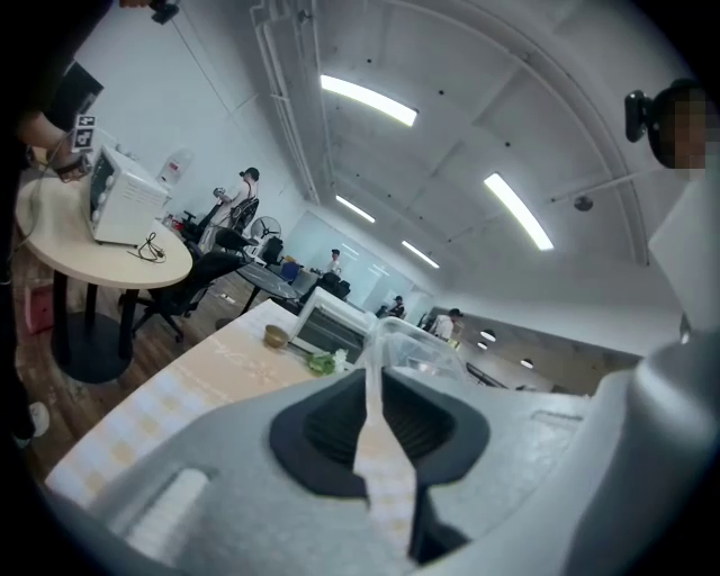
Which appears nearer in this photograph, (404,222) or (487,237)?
(487,237)

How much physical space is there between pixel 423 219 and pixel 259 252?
460.7 cm

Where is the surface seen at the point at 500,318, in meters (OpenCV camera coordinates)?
(2.866, 0.748, 3.097)

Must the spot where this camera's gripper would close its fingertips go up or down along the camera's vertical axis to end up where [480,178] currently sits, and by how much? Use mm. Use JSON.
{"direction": "up", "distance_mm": 1825}

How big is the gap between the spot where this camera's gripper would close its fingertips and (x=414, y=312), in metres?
5.592

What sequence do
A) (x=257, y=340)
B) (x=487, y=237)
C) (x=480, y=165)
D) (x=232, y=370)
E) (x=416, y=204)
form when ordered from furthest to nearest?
(x=416, y=204) → (x=487, y=237) → (x=480, y=165) → (x=257, y=340) → (x=232, y=370)

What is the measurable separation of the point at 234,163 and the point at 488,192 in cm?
437.9

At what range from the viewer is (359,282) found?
519.0cm

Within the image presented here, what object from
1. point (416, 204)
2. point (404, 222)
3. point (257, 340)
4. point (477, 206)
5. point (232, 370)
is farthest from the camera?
point (404, 222)

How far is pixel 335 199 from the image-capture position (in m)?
5.097

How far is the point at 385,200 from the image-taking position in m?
4.588

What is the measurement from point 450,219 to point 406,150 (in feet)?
6.435

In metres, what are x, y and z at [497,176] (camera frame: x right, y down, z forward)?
(1.294, -1.082, 1.268)

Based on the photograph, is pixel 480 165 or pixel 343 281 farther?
pixel 343 281

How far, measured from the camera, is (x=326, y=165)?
3991 millimetres

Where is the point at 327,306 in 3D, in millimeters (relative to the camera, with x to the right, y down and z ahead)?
(-173, 96, 723)

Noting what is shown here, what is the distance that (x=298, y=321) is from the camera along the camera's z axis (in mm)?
713

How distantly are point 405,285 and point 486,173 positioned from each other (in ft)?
12.585

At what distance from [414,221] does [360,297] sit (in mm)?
2790

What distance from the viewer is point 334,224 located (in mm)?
5105

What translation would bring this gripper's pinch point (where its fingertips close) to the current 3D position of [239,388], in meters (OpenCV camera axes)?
(-0.341, 0.217, 0.226)

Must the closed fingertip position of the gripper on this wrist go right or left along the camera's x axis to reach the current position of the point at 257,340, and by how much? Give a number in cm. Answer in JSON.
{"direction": "left", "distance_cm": 44.2}

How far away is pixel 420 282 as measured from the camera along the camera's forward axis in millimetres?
5462

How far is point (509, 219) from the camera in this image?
2.576 metres

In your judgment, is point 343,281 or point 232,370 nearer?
point 232,370

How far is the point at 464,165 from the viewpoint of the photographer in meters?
2.237

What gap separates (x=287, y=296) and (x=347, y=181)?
14.357 feet
